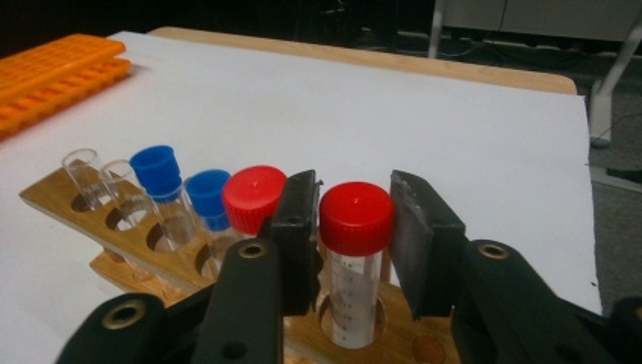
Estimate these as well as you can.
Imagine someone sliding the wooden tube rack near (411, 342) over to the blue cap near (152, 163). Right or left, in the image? left
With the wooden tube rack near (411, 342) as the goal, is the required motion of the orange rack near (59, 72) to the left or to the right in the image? right
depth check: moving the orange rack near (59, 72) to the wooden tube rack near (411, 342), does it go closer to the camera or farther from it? closer
